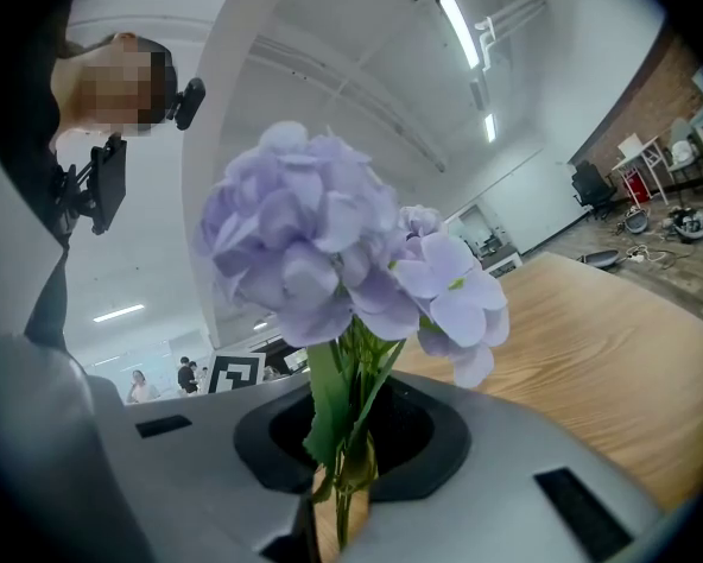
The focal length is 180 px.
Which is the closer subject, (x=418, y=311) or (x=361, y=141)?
(x=418, y=311)

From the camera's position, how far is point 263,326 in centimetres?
459.7

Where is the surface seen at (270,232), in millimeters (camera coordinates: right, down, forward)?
(-25, -15, 51)

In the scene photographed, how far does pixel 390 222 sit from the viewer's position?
0.060 meters

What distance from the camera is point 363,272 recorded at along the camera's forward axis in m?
0.061

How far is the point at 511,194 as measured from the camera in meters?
3.302

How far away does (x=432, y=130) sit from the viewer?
259.2 cm

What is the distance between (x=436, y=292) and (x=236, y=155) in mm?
2680

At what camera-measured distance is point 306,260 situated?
0.168ft

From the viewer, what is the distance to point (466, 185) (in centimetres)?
385.4

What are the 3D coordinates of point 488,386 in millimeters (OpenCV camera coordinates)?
(209, 163, 212)

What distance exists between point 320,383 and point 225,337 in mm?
5426

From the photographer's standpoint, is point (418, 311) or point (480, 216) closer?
point (418, 311)

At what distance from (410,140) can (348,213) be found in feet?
12.606

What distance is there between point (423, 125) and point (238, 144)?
2.969 m

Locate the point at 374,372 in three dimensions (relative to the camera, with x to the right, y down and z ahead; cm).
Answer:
(1.1, 4.6, 8.4)

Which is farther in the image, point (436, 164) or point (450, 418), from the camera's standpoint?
point (436, 164)

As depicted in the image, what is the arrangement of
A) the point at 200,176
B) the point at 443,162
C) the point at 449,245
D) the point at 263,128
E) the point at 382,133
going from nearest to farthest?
the point at 449,245 → the point at 200,176 → the point at 263,128 → the point at 382,133 → the point at 443,162

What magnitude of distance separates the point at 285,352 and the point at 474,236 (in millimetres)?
5554

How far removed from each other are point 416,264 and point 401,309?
0.062ft

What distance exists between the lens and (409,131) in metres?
2.472

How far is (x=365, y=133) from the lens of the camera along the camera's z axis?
227.5 cm

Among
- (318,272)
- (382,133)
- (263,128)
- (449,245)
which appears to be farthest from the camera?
(382,133)
